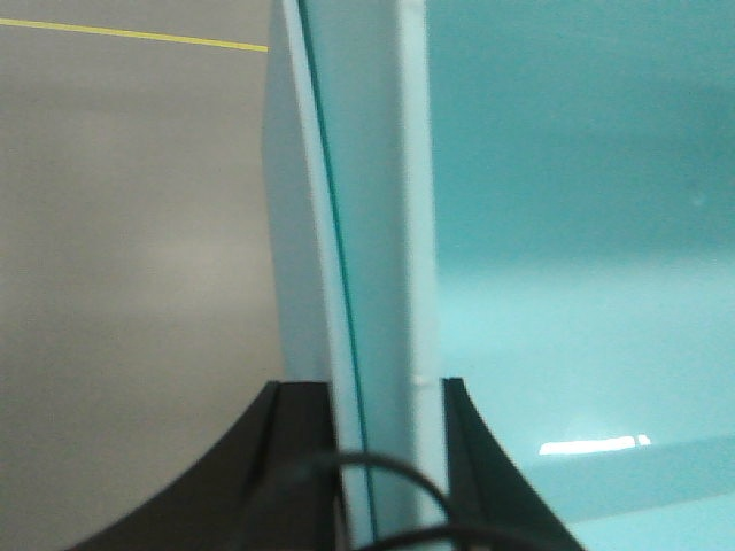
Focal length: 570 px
depth to the blue bin seen at (x=368, y=207) (centimetres): 9.3
the surface at (x=316, y=144) depth value (centimetres): 11.7
camera range gap the surface at (x=696, y=126) over the surface at (x=388, y=223) (centimetres): 16.2
the surface at (x=420, y=405) depth (from camera) (centimetres): 7.5
the surface at (x=492, y=502) depth value (centimetres): 7.1
the blue bin seen at (x=368, y=207) ↔ the surface at (x=492, y=502) distance (centimetres): 4.7
more distant of the surface at (x=725, y=234) / the surface at (x=255, y=489): surface at (x=725, y=234)
